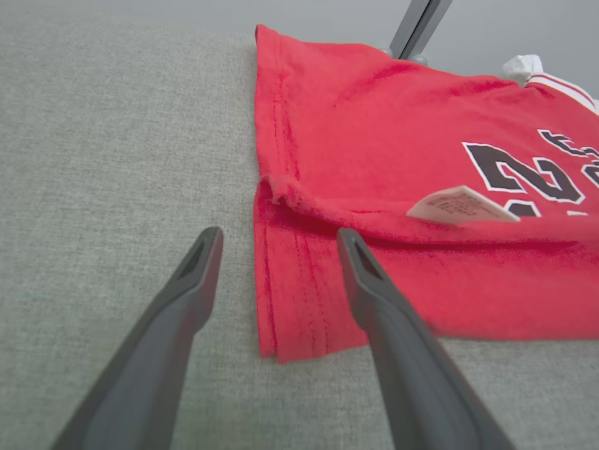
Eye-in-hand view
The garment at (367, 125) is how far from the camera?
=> roughly 198 millimetres
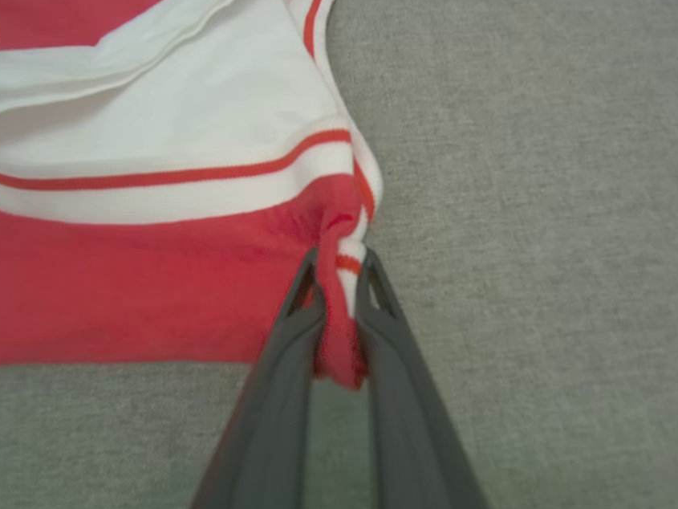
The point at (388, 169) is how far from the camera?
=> roughly 127 millimetres
